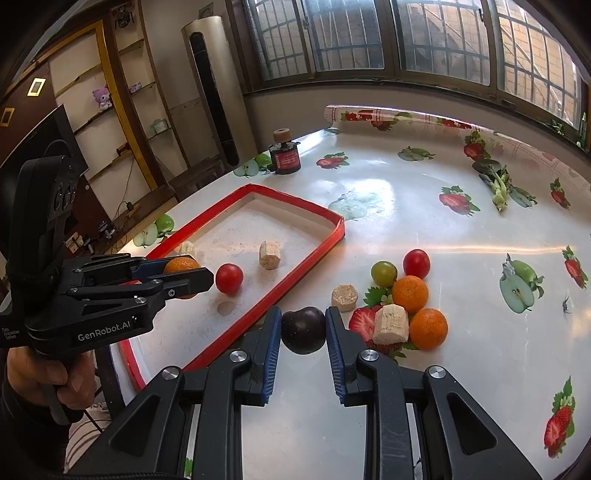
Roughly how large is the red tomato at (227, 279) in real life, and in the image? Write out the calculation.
Physical span ≈ 3.5 cm
Endpoints: (221, 292), (235, 264)
Apparent span = √((235 - 221)² + (292 - 264)²) = 31 px
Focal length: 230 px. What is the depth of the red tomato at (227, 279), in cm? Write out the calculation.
Distance from the camera = focal length · physical span / apparent span = 230 · 3.5 / 31 = 26.0 cm
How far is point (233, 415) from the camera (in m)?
0.049
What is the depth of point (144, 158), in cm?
152.4
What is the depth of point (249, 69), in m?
1.539
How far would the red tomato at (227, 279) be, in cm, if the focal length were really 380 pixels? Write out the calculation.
Distance from the camera = focal length · physical span / apparent span = 380 · 3.5 / 31 = 42.9 cm
